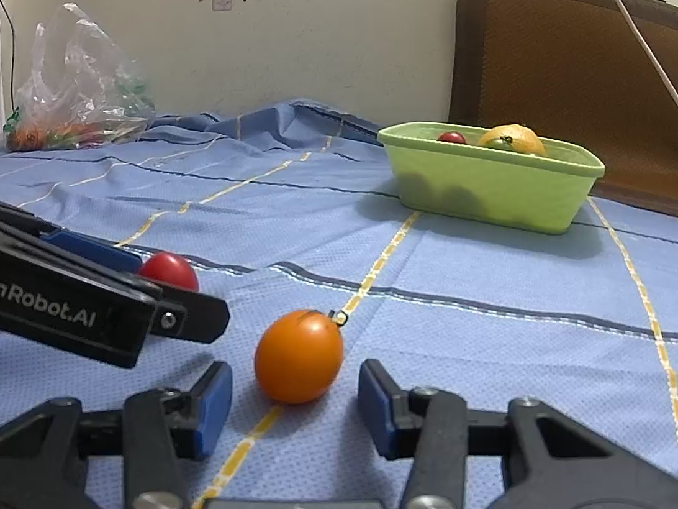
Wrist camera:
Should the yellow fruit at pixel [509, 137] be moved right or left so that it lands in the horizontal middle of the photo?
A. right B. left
B
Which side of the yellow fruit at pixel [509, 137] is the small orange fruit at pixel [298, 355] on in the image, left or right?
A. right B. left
B
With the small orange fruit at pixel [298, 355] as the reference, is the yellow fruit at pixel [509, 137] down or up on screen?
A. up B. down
A
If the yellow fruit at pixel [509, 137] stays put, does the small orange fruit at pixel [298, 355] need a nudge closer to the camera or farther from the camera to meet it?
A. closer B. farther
B
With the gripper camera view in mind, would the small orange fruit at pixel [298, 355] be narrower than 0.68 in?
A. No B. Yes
A
